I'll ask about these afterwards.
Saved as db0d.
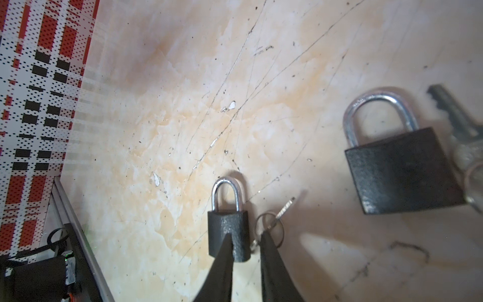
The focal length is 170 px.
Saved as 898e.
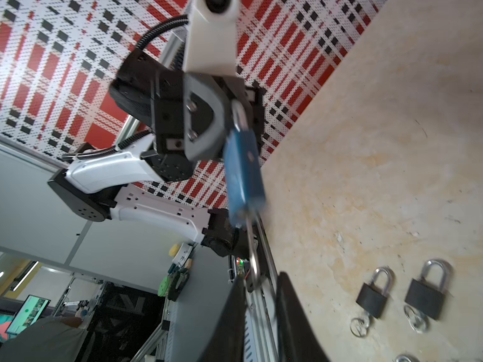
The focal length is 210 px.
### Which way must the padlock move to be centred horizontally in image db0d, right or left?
Left.

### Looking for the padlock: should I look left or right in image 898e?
Right.

